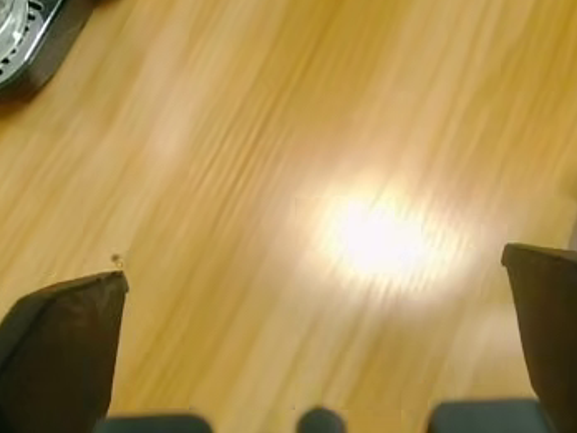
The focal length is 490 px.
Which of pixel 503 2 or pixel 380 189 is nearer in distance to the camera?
pixel 380 189

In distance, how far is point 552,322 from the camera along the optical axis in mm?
96

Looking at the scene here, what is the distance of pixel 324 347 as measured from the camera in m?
0.242

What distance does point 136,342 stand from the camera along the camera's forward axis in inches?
9.17

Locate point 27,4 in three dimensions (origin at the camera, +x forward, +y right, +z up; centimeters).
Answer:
(24.1, -11.5, 9.2)

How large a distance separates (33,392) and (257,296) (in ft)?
0.551

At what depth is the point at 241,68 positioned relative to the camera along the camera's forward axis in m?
0.281

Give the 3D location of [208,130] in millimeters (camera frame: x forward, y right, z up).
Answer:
(269, -41, 43)

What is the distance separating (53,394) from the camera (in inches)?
3.40

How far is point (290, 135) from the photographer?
274 mm

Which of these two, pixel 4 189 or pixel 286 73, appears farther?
pixel 286 73

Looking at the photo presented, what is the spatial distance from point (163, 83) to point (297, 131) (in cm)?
7.3

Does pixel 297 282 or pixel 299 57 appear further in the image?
pixel 299 57

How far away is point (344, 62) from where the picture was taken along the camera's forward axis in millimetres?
290

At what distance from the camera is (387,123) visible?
0.926 ft

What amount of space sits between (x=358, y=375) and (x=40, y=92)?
0.213 m

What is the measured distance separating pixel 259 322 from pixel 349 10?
0.181 m
